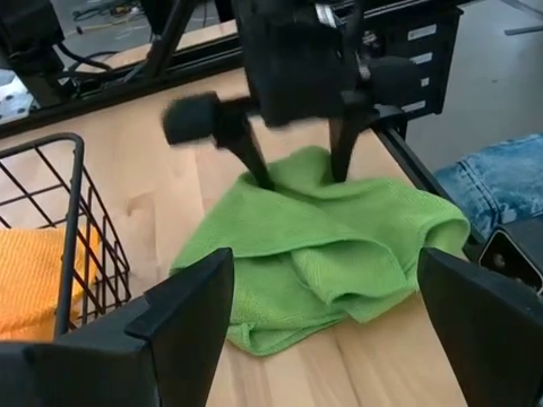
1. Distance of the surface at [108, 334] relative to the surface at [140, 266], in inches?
~10.8 in
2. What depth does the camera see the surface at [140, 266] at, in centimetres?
~32.0 cm
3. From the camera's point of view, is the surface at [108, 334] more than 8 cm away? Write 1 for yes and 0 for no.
0
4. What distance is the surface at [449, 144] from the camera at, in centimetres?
~133.1 cm
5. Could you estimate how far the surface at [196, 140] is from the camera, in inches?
~10.3 in
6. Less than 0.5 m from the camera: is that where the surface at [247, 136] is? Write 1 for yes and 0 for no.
1
